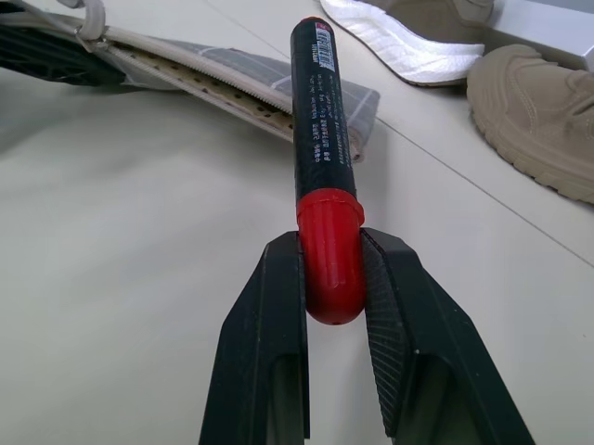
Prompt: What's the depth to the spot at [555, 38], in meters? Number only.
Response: 0.302

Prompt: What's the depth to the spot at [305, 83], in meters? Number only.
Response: 0.128

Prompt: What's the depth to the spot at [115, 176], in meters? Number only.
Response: 0.190

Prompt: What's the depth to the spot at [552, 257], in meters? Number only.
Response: 0.227

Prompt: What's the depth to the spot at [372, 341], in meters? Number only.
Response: 0.081

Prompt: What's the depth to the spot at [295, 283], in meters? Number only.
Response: 0.070

